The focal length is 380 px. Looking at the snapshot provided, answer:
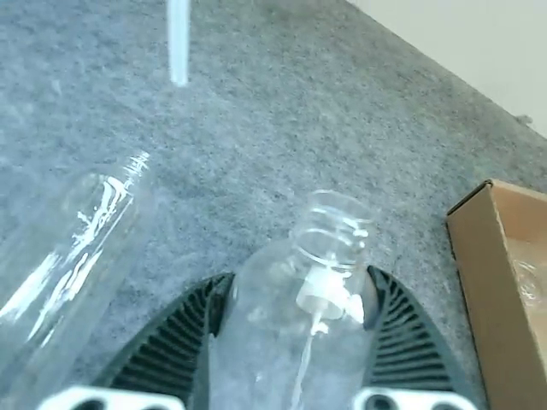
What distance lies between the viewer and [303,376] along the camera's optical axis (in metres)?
0.102

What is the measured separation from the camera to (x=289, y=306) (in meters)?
0.104

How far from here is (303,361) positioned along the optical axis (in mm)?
102

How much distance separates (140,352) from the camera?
0.082 metres

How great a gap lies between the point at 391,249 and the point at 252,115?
0.123 m

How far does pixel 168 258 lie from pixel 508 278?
0.168 m

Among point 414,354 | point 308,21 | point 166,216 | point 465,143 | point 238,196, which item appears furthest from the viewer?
point 308,21

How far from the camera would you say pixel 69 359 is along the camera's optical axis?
0.144 meters

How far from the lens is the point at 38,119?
0.201 m

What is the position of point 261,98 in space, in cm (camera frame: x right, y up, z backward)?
(-1.6, 7.4, -26.9)

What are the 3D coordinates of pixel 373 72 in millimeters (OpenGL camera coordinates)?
(79, 117, -339)

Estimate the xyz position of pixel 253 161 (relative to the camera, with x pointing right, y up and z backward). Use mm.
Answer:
(-18, 26, -232)

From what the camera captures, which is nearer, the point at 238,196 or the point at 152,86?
the point at 238,196

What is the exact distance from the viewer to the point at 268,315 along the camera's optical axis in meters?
0.105

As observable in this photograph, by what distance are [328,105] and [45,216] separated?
0.200 meters

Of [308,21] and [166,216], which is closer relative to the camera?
[166,216]

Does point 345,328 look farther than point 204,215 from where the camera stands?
No

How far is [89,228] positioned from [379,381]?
146 mm

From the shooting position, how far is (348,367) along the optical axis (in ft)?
0.331

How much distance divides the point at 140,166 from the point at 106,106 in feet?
0.151

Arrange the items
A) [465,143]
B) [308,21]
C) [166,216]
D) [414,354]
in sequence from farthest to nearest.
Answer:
[308,21] → [465,143] → [166,216] → [414,354]

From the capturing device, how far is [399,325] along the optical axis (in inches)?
3.81

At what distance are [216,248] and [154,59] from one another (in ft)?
0.476
